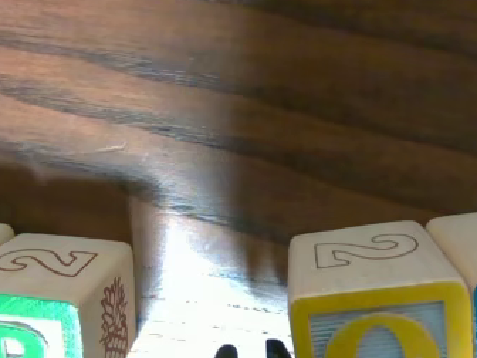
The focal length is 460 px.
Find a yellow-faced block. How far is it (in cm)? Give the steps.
Position in the image: (379, 299)
Endpoints: (292, 332), (469, 321)
Span in pixels = sqrt((469 - 292)**2 + (332 - 321)**2) = 177 px
Actual span ~ 2.9 cm
Depth = focal length * actual span / span in pixels = 460 * 2.9 / 177 = 7.5 cm
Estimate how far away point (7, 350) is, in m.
0.09
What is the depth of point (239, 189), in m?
0.10
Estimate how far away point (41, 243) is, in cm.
10.7
